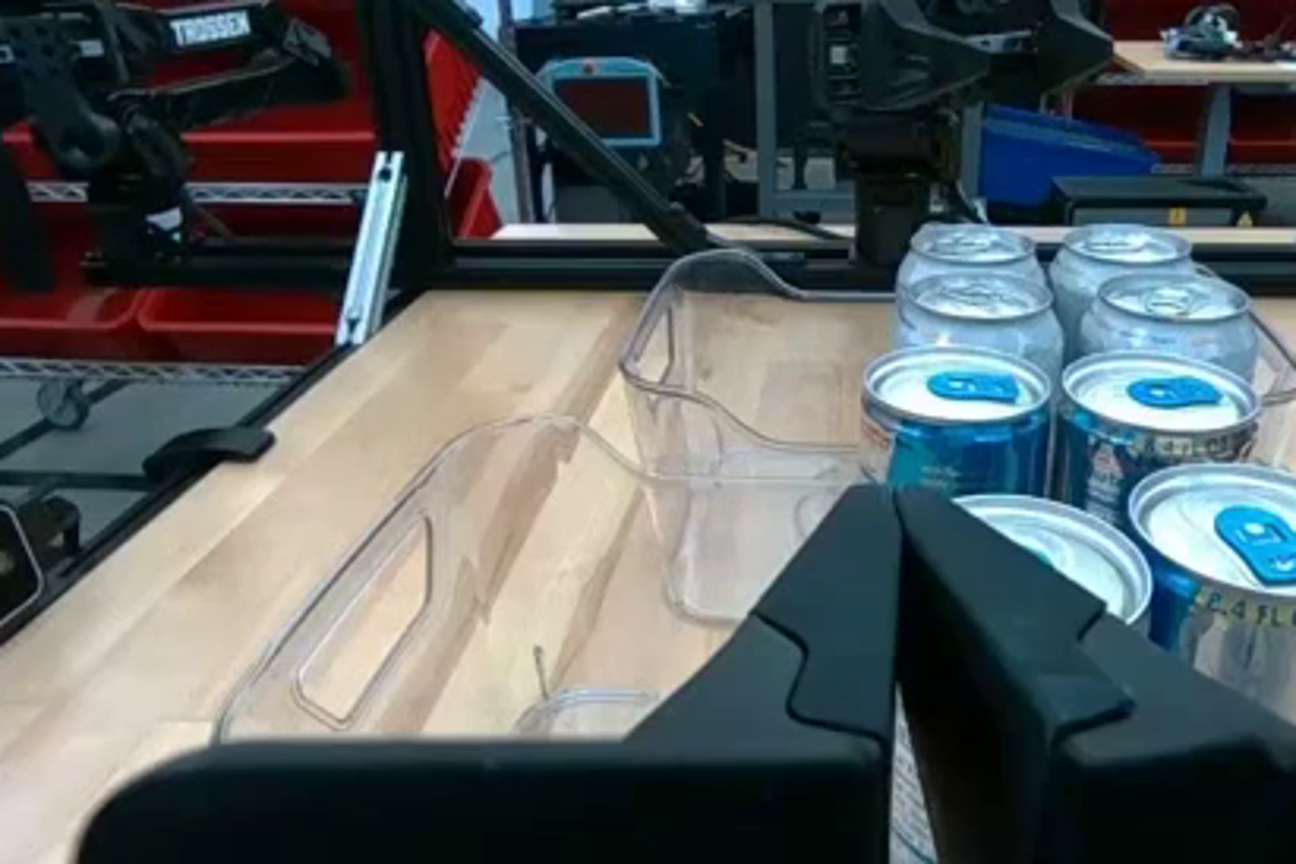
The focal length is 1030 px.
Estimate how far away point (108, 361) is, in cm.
189.3
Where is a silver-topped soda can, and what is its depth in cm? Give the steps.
Position in the image: (1174, 313)
Edge pixels: (1095, 304), (1257, 332)
Span in the image = sqrt((1257 - 1095)^2 + (332 - 304)^2) = 164 px
Actual span: about 5.7 cm
Depth = focal length * actual span / span in the image = 1030 * 5.7 / 164 = 35.8 cm
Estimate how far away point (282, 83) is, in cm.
76.7
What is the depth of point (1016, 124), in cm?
300.2
